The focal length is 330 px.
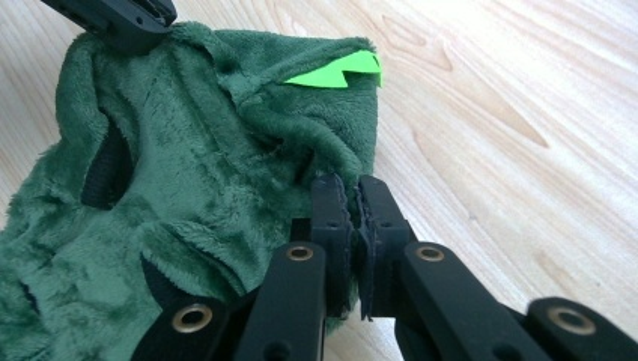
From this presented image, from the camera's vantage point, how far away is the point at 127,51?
127 mm

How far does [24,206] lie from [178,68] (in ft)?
0.304

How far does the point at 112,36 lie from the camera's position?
11.6 cm

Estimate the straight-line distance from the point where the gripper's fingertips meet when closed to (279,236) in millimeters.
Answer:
26

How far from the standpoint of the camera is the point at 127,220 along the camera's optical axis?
134mm

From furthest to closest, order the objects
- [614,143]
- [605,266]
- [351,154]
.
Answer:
[614,143], [605,266], [351,154]

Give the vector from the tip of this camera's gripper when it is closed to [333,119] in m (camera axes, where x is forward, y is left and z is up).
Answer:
(0.001, 0.004, 0.028)

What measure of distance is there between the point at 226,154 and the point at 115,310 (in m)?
0.074

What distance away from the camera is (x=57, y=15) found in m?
0.244

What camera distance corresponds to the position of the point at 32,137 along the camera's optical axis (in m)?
0.208

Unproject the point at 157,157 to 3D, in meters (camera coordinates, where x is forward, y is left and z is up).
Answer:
(0.132, 0.065, 0.009)

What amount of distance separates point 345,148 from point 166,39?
0.088 m

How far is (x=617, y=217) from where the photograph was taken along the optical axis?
6.69 inches

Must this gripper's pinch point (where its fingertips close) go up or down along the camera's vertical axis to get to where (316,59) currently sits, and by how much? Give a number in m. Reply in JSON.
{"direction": "up", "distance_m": 0.052}

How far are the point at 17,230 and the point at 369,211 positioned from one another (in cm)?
15.8

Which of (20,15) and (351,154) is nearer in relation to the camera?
(351,154)

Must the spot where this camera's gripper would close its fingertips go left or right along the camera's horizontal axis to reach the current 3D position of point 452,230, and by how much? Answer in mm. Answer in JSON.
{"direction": "right", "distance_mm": 62}

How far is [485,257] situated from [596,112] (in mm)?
115

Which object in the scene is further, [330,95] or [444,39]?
[444,39]

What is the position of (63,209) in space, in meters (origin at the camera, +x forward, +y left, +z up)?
(0.145, 0.114, -0.013)

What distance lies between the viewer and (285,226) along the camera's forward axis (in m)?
0.117

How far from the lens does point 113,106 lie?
14.2cm

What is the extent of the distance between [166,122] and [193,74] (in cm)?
2.3

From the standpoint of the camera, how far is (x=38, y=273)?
13.1cm

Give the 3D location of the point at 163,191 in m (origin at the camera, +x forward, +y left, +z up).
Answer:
(0.129, 0.061, -0.005)

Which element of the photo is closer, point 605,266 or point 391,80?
point 605,266

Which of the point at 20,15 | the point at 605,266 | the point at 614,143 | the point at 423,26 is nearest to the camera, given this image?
the point at 605,266
